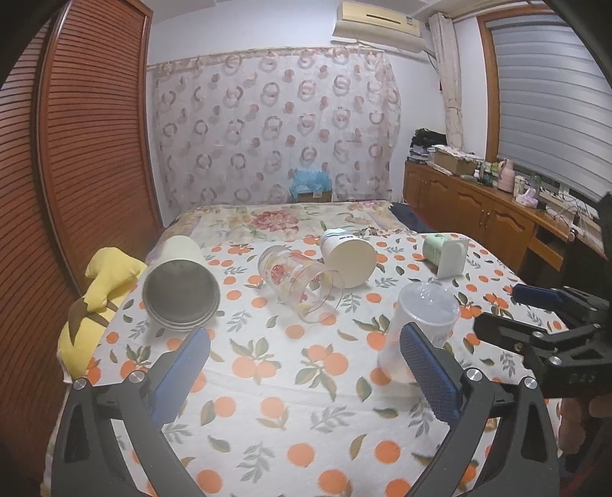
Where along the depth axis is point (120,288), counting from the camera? Roughly 45.4 centimeters
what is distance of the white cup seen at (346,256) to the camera Roughly 29.6 centimeters
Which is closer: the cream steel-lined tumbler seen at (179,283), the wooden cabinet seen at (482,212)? The cream steel-lined tumbler
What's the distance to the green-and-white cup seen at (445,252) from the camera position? Roughly 31.3 centimeters
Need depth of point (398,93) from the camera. Roughly 170.8 centimeters
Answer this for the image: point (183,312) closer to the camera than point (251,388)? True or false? False
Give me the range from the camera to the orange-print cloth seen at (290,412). Roughly 16.9 centimeters
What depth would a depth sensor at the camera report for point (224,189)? Roughly 203.4 centimeters
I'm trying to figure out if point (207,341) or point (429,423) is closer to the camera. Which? Point (207,341)
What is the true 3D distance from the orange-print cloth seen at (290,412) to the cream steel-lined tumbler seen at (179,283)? Roughly 20.5 centimeters
